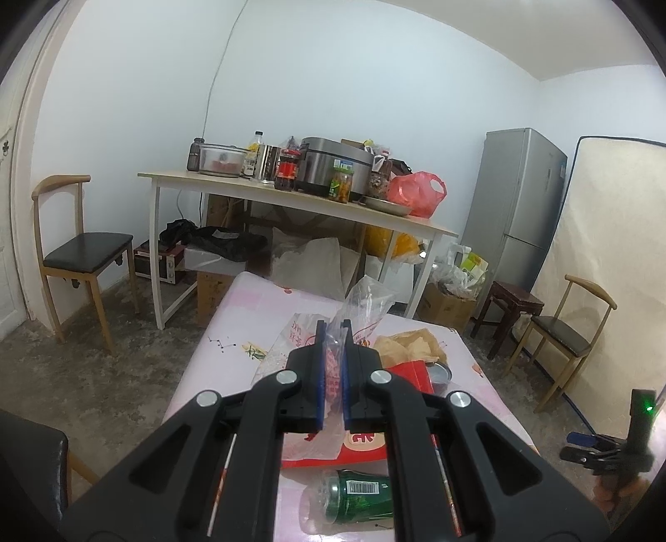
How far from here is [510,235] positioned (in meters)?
1.615

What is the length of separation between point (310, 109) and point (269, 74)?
1.754 feet

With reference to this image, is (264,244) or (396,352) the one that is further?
(264,244)

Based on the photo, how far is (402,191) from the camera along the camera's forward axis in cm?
103.6

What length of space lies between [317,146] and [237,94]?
1.705 metres

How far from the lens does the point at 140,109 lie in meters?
1.044

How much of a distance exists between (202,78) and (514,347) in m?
3.420

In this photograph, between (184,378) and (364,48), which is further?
(364,48)

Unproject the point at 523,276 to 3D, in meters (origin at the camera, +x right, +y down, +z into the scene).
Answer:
(1.574, 0.077, 1.728)

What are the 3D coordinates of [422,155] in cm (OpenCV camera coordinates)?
(77.2, -98.2, 203.4)

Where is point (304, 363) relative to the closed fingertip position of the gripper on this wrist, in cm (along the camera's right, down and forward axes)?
(-1.1, 0.1, -4.1)

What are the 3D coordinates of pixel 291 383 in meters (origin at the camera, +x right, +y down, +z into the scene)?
(-0.014, 0.036, 0.074)

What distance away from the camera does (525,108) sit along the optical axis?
5.811 ft

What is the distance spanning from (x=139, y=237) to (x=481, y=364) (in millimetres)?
2430

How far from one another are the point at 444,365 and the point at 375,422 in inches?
13.97

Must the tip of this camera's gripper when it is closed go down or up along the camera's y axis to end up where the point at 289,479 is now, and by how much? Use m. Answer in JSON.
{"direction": "down", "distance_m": 0.212}

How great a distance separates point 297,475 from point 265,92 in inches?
96.49

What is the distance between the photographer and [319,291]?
1448 mm

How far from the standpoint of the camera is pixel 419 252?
203.4cm

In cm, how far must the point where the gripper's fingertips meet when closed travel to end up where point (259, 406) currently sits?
7.2

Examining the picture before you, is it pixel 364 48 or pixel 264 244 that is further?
pixel 364 48

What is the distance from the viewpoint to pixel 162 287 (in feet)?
4.441

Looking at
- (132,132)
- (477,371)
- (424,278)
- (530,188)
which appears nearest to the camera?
(477,371)

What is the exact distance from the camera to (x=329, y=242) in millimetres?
1475

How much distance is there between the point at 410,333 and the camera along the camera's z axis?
0.418 metres

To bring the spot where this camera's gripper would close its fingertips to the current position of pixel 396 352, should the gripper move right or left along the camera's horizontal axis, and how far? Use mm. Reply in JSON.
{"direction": "right", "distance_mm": 95}

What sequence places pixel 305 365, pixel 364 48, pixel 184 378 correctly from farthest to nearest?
pixel 364 48 > pixel 184 378 > pixel 305 365
